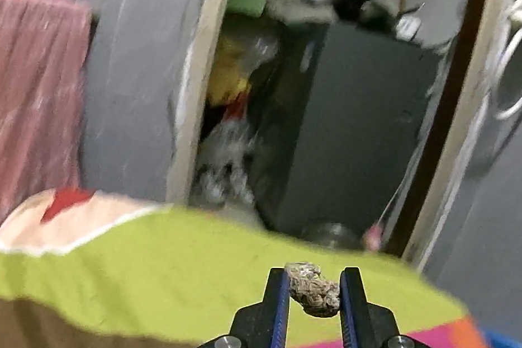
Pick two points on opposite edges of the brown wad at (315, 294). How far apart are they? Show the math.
Real span ≈ 2.2 cm
Endpoints: (309, 263), (320, 317)
Span in the image = √((320 - 309)² + (317 - 263)²) = 55 px
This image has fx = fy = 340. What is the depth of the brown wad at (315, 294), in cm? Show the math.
Depth = focal length · real span / span in the image = 340 · 2.2 / 55 = 13.6 cm
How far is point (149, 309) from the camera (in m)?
0.238
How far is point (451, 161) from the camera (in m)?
0.913
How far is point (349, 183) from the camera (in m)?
1.264
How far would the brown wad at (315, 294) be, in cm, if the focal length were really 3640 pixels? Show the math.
Depth = focal length · real span / span in the image = 3640 · 2.2 / 55 = 145.6 cm
